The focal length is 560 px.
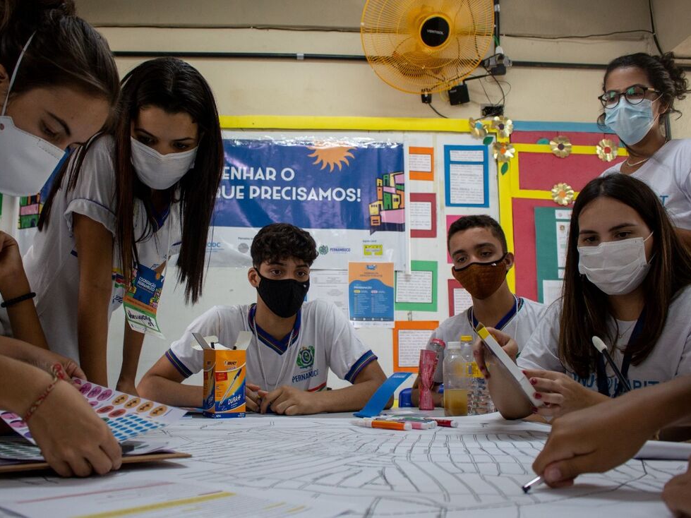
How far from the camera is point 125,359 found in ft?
5.00

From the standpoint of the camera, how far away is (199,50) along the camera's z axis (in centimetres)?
285

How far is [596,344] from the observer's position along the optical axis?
1106mm

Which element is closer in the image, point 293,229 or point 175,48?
point 293,229

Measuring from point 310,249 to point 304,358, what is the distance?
40 cm

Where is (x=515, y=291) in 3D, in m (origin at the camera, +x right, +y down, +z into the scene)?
(0.82, 0.16, 2.75)

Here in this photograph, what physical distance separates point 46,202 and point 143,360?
4.61ft

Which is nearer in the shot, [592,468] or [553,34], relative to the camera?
[592,468]

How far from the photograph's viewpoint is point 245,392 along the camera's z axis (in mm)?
1528

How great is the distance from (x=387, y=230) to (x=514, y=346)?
1530mm

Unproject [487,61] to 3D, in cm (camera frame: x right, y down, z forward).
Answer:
(71, -99, 285)

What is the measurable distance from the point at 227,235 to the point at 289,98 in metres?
0.77

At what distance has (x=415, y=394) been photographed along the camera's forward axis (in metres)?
1.83

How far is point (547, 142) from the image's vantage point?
9.40 ft

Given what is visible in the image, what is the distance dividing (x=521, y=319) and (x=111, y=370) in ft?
6.04

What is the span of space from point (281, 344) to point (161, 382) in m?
0.43

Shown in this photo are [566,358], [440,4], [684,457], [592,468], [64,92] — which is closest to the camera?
[592,468]

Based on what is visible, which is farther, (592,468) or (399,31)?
(399,31)

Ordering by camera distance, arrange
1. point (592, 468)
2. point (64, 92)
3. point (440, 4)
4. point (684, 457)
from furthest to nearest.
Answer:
point (440, 4) > point (64, 92) > point (684, 457) > point (592, 468)

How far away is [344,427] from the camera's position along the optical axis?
1217 mm

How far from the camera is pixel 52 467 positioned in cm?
61

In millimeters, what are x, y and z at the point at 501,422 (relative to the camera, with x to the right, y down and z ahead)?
(350, 368, 1279)

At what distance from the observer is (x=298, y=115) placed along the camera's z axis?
2829 millimetres
